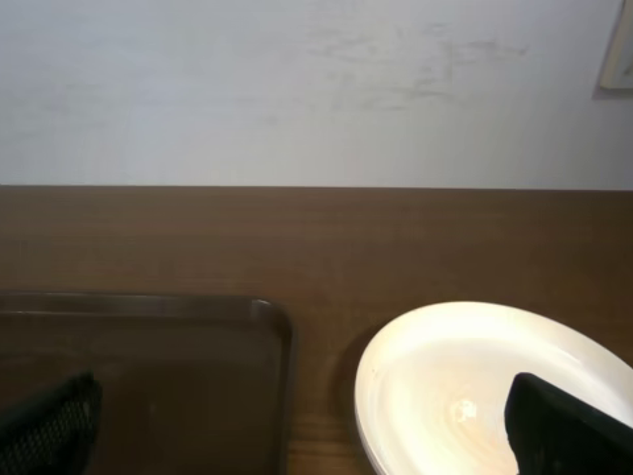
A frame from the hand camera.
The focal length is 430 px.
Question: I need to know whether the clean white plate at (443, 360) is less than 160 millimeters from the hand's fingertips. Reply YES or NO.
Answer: NO.

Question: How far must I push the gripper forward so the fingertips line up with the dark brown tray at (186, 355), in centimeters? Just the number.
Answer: 19.5

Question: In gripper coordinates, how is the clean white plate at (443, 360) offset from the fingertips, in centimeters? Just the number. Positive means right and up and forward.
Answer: [10.5, -14.4, 17.8]

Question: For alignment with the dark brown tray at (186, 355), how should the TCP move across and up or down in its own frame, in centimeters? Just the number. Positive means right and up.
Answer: [-9.1, -15.5]

